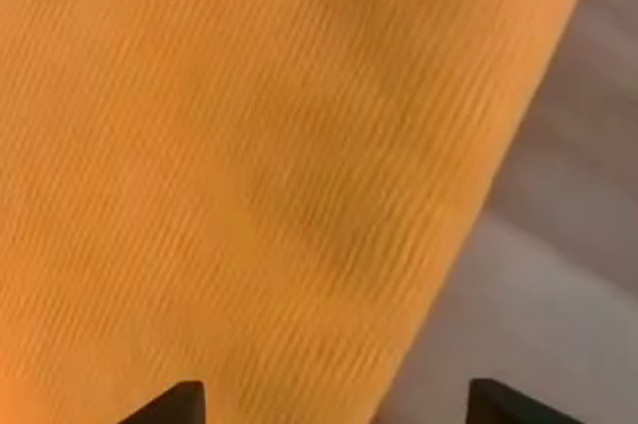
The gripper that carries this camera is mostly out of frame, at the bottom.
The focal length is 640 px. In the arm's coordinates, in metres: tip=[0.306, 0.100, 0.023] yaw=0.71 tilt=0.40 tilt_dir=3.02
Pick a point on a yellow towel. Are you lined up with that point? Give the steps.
Yellow towel: pixel (137, 148)
Going straight down, the gripper lands at: (369, 380)
Error right in the picture ≈ -0.052 m
Error up in the picture ≈ 0.050 m
Picture right, in the arm's axes = (cos(yaw), sin(yaw)) = (cos(0.71), sin(0.71)) = (0.758, 0.652)
Picture up, in the arm's axes = (-sin(yaw), cos(yaw)) = (-0.652, 0.758)
Move = error right · picture right + error up · picture up = -0.052 · (0.758, 0.652) + 0.050 · (-0.652, 0.758) = (-0.072, 0.004) m
Goal = tip + move = (0.306, 0.100) + (-0.072, 0.004) = (0.234, 0.104) m
Length of the move = √((-0.072)² + 0.004²) = 0.072 m
Lined up (within 0.02 m)? 0.072 ≥ 0.02, so no
